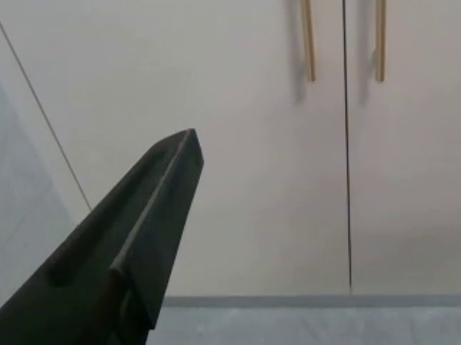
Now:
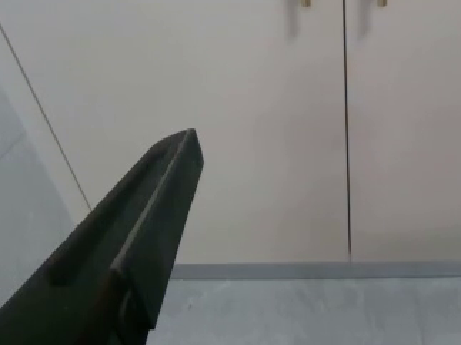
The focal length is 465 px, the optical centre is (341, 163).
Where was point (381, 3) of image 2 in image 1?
[379, 79]
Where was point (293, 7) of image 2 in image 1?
[299, 78]
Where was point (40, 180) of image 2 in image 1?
[65, 224]
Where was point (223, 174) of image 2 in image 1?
[233, 219]
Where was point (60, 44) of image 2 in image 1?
[87, 109]
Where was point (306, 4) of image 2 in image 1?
[311, 79]
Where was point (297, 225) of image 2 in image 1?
[302, 263]
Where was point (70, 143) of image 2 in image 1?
[93, 191]
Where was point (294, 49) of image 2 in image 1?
[300, 113]
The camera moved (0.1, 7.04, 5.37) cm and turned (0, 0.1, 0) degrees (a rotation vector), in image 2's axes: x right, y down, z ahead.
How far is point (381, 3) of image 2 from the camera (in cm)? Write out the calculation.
Same point in image 1: (379, 79)
Lens distortion: small
Without the rotation = (379, 79) rotated by (0, -0.1, 0) degrees = (378, 79)
Disparity in y = 79 - 3 = 76 px
Pixels from centre = 79 - 163 = -84 px
Depth = (focal length × move down - pixels from centre × move ahead) / disparity = (465 × 7.04 - (-84) × 5.37) / 76 = (3273.6 - (-451.08)) / 76 = 3724.68 / 76 = 49.0 cm
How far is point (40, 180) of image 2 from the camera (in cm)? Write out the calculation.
Same point in image 1: (65, 224)
Lens distortion: too large to triangulate
Depth by eye ≈ 64.4 cm
